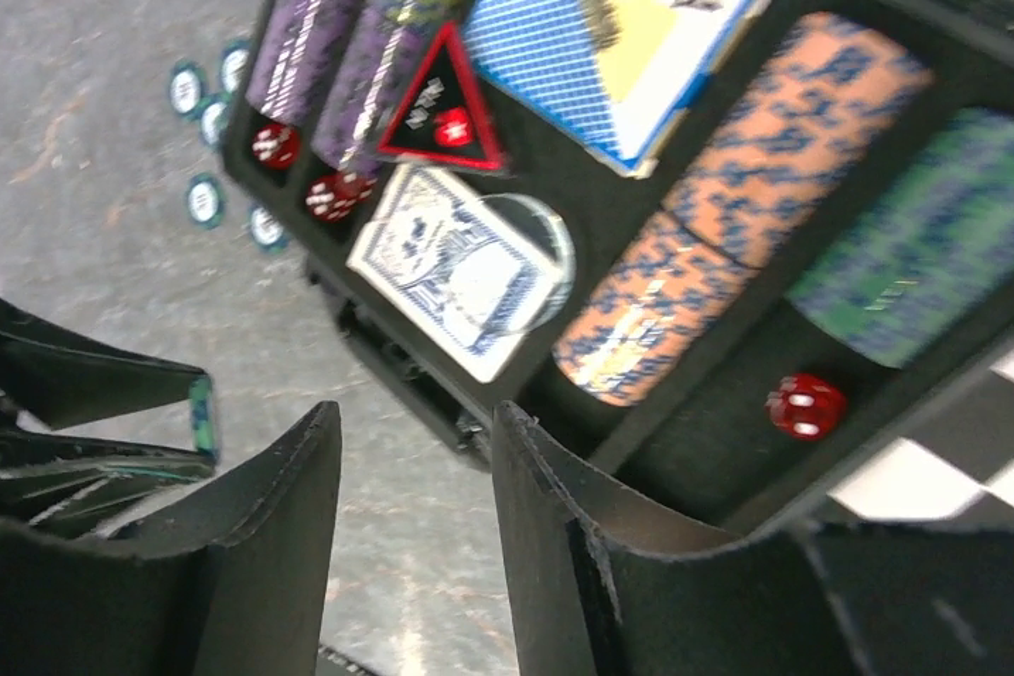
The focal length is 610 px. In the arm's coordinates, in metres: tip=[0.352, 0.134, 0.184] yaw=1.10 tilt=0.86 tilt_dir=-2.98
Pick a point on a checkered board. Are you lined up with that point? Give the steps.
Checkered board: at (946, 474)
Where the gripper would land if lowered straight down: (575, 333)
Offset right in the image: about 0.124 m
Offset up in the image: about -0.052 m
Image right, in the arm's axes = (cos(yaw), sin(yaw)) = (cos(1.10), sin(1.10)) = (0.454, 0.891)
Image up, in the arm's axes = (-sin(yaw), cos(yaw)) = (-0.891, 0.454)
Move = offset right * image right + offset up * image up = 0.124 * (0.454, 0.891) + (-0.052) * (-0.891, 0.454) = (0.103, 0.087) m
Target = tip + move = (0.352, 0.134) + (0.103, 0.087) = (0.455, 0.221) m
Distance to move = sqrt(0.103^2 + 0.087^2) = 0.135 m
Lined up (within 0.02 m)? 0.135 >= 0.02, so no
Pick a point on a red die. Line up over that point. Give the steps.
Red die: at (805, 406)
Where the gripper would land if lowered straight down: (575, 333)
Offset right in the image: about 0.077 m
Offset up in the image: about -0.021 m
Image right, in the arm's axes = (cos(yaw), sin(yaw)) = (cos(1.10), sin(1.10)) = (0.454, 0.891)
Image up, in the arm's axes = (-sin(yaw), cos(yaw)) = (-0.891, 0.454)
Move = offset right * image right + offset up * image up = 0.077 * (0.454, 0.891) + (-0.021) * (-0.891, 0.454) = (0.054, 0.059) m
Target = tip + move = (0.352, 0.134) + (0.054, 0.059) = (0.406, 0.193) m
Distance to move = sqrt(0.054^2 + 0.059^2) = 0.080 m
Lined up to begin with (within 0.02 m)? 0.080 >= 0.02, so no
